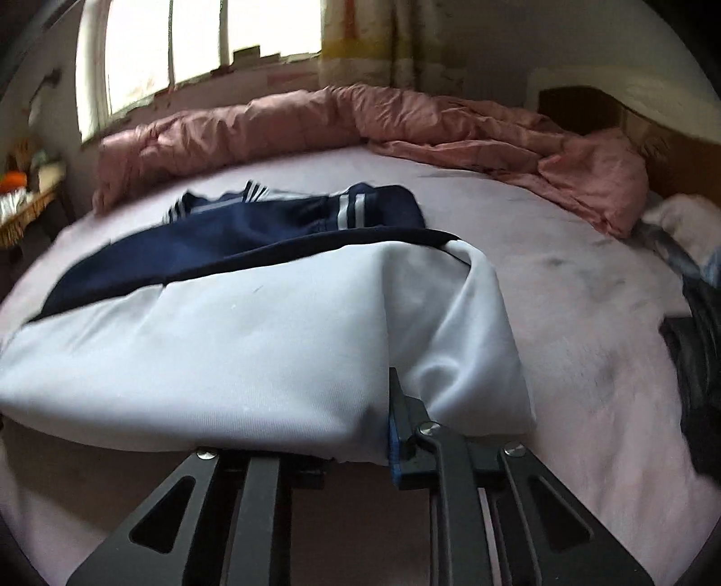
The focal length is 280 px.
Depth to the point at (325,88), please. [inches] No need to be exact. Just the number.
28
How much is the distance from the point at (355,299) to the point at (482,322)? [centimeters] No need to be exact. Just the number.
7
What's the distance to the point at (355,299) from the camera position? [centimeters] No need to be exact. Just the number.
12
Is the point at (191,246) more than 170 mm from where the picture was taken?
yes
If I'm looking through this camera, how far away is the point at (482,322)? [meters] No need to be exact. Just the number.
0.13
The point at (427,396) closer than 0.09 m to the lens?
no
